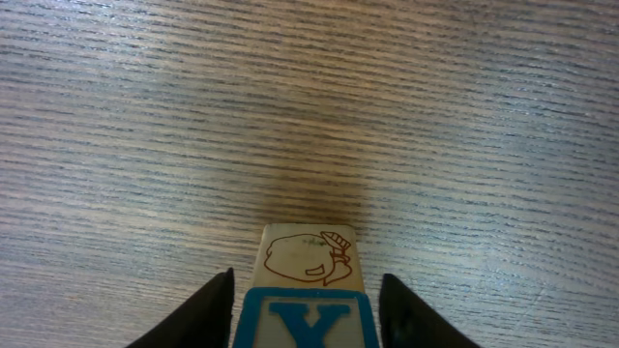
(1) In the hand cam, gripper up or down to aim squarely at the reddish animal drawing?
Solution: Up.
